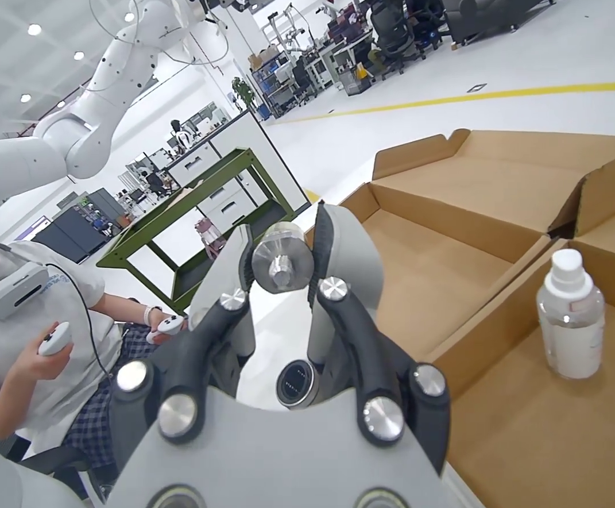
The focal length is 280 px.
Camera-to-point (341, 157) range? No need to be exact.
262cm
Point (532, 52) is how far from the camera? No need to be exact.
203cm
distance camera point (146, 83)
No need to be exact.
51cm
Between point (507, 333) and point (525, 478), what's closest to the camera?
point (525, 478)
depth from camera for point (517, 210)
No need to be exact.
30cm
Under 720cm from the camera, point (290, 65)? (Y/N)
Y
